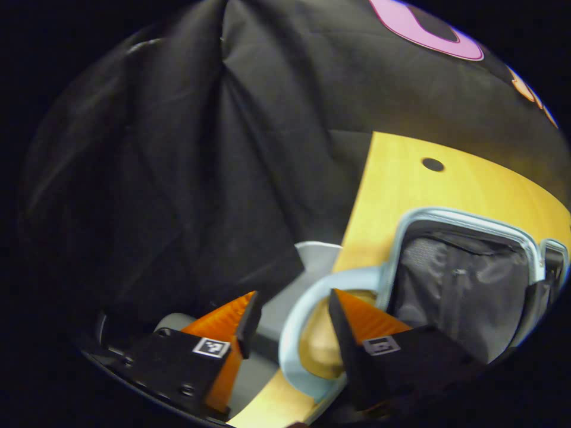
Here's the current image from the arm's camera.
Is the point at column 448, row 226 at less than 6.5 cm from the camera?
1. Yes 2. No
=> 2
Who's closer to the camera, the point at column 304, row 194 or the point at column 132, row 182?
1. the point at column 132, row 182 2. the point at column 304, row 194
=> 1
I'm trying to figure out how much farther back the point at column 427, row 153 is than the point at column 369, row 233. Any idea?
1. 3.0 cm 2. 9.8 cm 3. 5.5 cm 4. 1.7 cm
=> 2
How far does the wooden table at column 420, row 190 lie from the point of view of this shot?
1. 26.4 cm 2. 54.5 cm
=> 1
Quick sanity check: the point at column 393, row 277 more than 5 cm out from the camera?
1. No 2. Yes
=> 2
